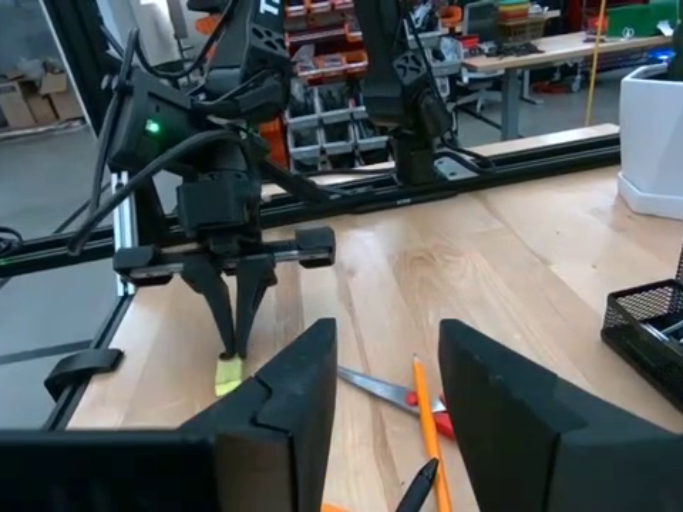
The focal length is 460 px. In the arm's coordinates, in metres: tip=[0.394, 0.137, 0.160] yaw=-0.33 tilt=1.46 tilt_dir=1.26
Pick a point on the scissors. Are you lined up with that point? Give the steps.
Scissors: pixel (394, 393)
Spot straight below the gripper: below the picture
Offset right in the picture ≈ -0.002 m
Offset up in the picture ≈ 0.149 m
Picture right, in the arm's axes = (cos(yaw), sin(yaw)) = (cos(-0.33), sin(-0.33)) = (0.946, -0.324)
Picture up, in the arm's axes = (-sin(yaw), cos(yaw)) = (0.324, 0.946)
Move = offset right × picture right + offset up × picture up = -0.002 × (0.946, -0.324) + 0.149 × (0.324, 0.946) = (0.046, 0.142) m
New position = tip + move = (0.394, 0.137) + (0.046, 0.142) = (0.440, 0.279) m
Length of the move = √(0.046² + 0.142²) = 0.149 m
Lined up (within 0.02 m)? 0.149 ≥ 0.02, so no
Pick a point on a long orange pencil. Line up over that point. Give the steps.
Long orange pencil: pixel (430, 435)
Spot straight below the gripper: below the picture
Offset right in the picture ≈ 0.015 m
Offset up in the picture ≈ 0.108 m
Picture right, in the arm's axes = (cos(yaw), sin(yaw)) = (cos(-0.33), sin(-0.33)) = (0.946, -0.324)
Picture up, in the arm's axes = (-sin(yaw), cos(yaw)) = (0.324, 0.946)
Move = offset right × picture right + offset up × picture up = 0.015 × (0.946, -0.324) + 0.108 × (0.324, 0.946) = (0.049, 0.097) m
New position = tip + move = (0.394, 0.137) + (0.049, 0.097) = (0.443, 0.234) m
Length of the move = √(0.049² + 0.097²) = 0.109 m
Lined up already (within 0.02 m)? 0.109 ≥ 0.02, so no
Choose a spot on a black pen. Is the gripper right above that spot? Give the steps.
Black pen: pixel (420, 488)
Spot straight below the gripper: below the picture
Offset right in the picture ≈ 0.004 m
Offset up in the picture ≈ 0.066 m
Picture right, in the arm's axes = (cos(yaw), sin(yaw)) = (cos(-0.33), sin(-0.33)) = (0.946, -0.324)
Picture up, in the arm's axes = (-sin(yaw), cos(yaw)) = (0.324, 0.946)
Move = offset right × picture right + offset up × picture up = 0.004 × (0.946, -0.324) + 0.066 × (0.324, 0.946) = (0.025, 0.061) m
New position = tip + move = (0.394, 0.137) + (0.025, 0.061) = (0.419, 0.198) m
Length of the move = √(0.025² + 0.061²) = 0.066 m
Lined up (within 0.02 m)? 0.066 ≥ 0.02, so no
